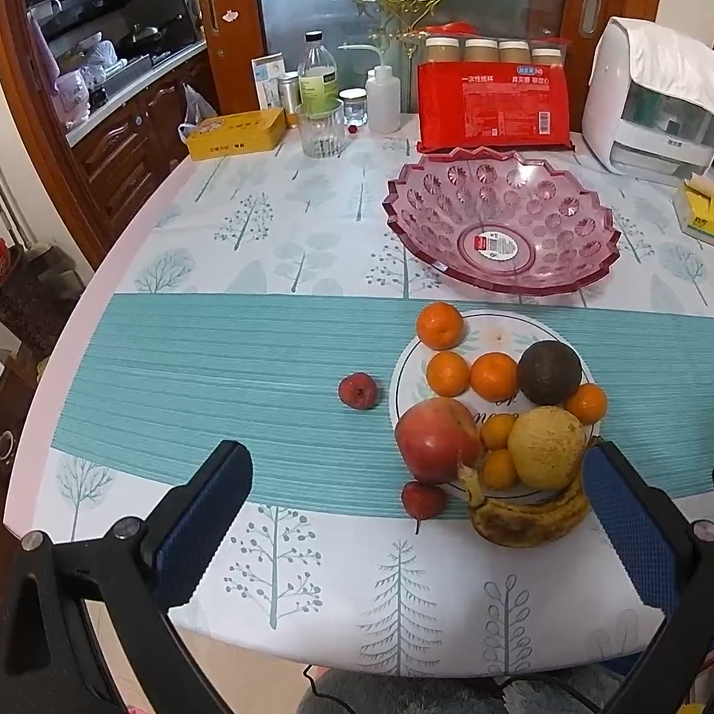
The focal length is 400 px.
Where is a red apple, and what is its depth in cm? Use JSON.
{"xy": [438, 435], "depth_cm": 27.6}
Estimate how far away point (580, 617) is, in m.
0.238
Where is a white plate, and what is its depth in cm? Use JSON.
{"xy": [491, 331], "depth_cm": 40.4}
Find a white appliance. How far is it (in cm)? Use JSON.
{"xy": [662, 102], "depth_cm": 48.0}
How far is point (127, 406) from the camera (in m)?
0.336
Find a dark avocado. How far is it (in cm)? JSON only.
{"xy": [548, 368], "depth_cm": 30.8}
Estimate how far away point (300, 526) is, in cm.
28.5
